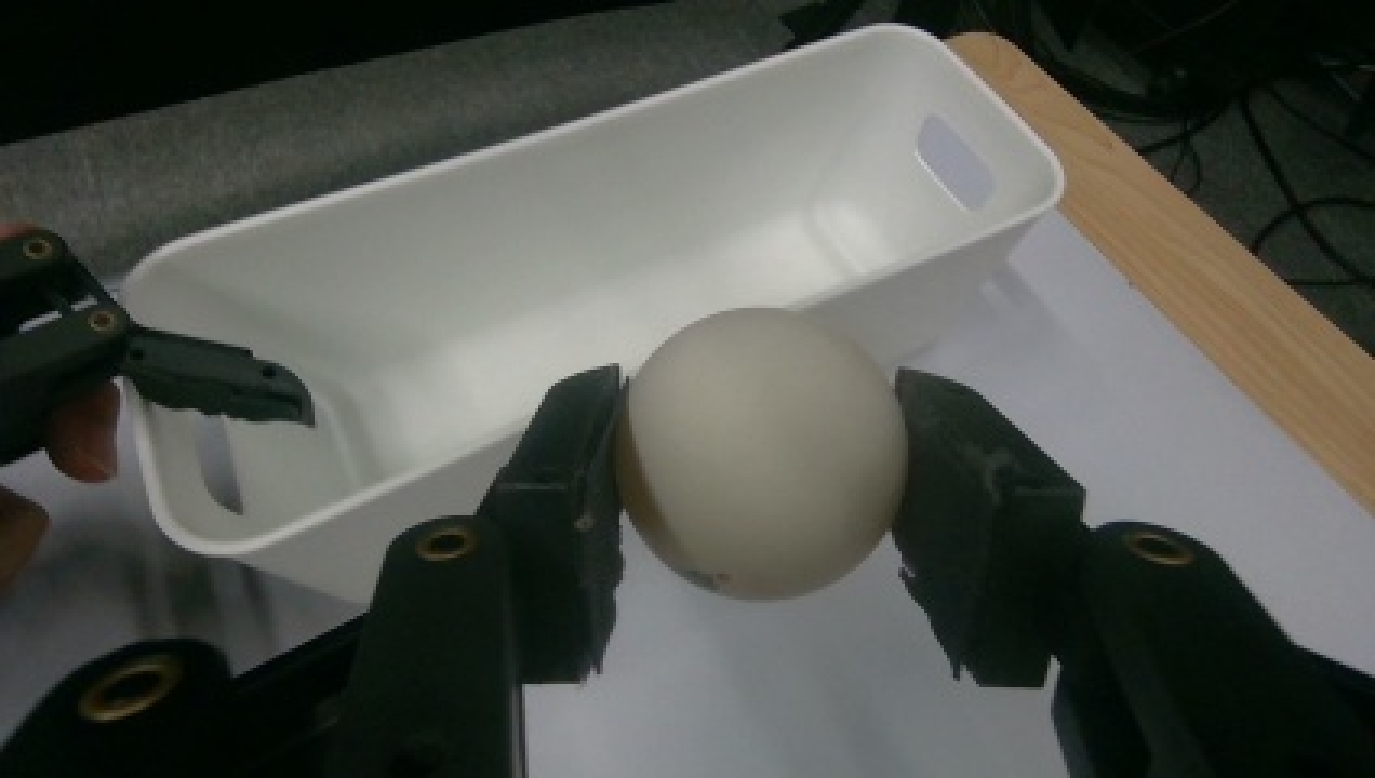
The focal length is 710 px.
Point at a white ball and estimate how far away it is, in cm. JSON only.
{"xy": [757, 452], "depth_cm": 8.4}
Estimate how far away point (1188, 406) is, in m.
0.302
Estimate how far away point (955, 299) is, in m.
0.262
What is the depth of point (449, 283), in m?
0.259
